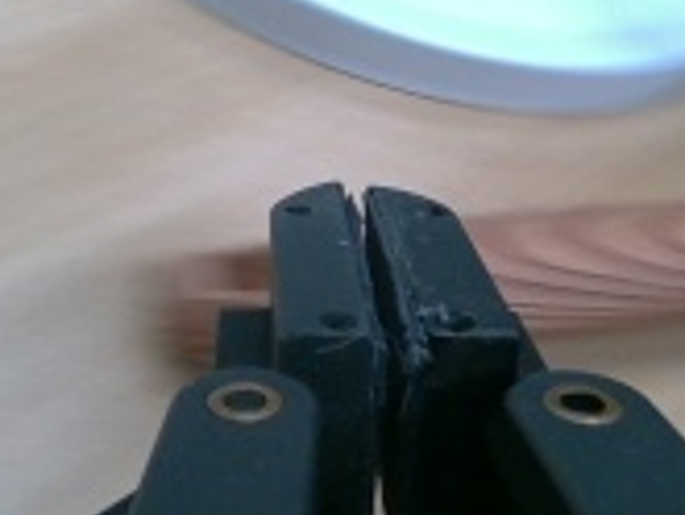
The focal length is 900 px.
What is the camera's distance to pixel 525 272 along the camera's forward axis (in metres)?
0.137

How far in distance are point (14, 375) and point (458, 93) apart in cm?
9.9

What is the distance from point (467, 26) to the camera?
174 millimetres

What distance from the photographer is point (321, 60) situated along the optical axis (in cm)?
16.9

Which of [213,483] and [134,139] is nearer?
[213,483]

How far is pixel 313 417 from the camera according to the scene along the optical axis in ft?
0.222

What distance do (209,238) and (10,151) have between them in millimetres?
34

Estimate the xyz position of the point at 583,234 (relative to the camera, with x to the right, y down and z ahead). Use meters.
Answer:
(0.037, -0.004, 0.145)

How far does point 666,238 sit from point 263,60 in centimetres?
7.6

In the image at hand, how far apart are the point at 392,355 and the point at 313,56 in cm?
10.1

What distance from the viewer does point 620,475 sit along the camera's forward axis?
6.4 cm

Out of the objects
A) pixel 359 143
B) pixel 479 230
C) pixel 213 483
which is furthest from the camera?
pixel 359 143

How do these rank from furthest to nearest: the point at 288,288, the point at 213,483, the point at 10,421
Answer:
the point at 10,421
the point at 288,288
the point at 213,483

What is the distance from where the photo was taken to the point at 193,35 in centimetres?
16.3

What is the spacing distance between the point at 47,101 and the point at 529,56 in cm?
9.0

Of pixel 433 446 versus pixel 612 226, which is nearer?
pixel 433 446

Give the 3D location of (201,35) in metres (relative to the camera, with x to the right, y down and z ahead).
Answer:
(-0.026, -0.041, 0.164)

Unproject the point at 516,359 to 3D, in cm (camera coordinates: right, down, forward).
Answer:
(1.4, 0.8, 7.7)

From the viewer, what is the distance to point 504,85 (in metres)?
0.176

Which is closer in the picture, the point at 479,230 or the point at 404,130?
the point at 479,230

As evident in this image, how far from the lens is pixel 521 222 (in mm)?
146

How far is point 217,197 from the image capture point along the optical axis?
146mm
